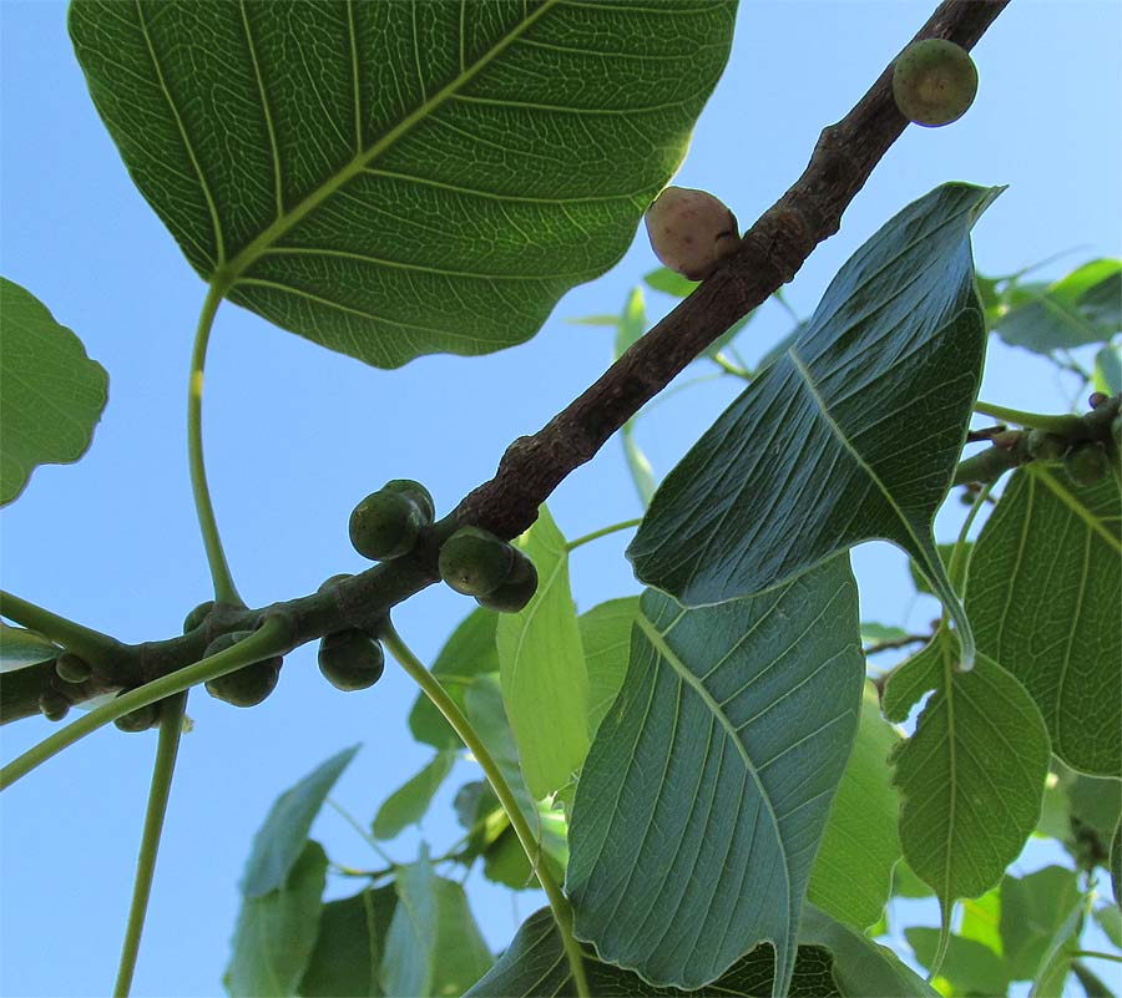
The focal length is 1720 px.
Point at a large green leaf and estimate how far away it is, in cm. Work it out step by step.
Pixel: (837, 426)
Edge pixels: (695, 606), (994, 191)
Size in the image = √((994 - 695)² + (606 - 191)²) = 511 px
Actual size ≈ 6.3 cm
Depth = focal length · actual size / size in the image = 1720 · 6.3 / 511 = 21.2 cm
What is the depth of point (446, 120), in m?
0.268
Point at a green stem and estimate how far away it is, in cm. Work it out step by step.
Pixel: (197, 457)
Edge pixels: (207, 290), (220, 602)
Size in the image = √((220 - 207)² + (602 - 290)²) = 312 px
Actual size ≈ 4.8 cm
Depth = focal length · actual size / size in the image = 1720 · 4.8 / 312 = 26.5 cm
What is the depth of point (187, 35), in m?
0.259
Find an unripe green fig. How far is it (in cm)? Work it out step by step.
Pixel: (691, 231)
Edge pixels: (655, 199), (723, 258)
Size in the image = √((723 - 655)² + (258 - 199)²) = 90 px
Actual size ≈ 1.3 cm
Depth = focal length · actual size / size in the image = 1720 · 1.3 / 90 = 24.8 cm
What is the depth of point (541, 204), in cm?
27.6
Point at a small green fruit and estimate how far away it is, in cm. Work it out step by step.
Pixel: (934, 82)
Edge pixels: (919, 123), (949, 41)
Size in the image = √((949 - 919)² + (123 - 41)²) = 87 px
Actual size ≈ 1.1 cm
Depth = focal length · actual size / size in the image = 1720 · 1.1 / 87 = 21.7 cm
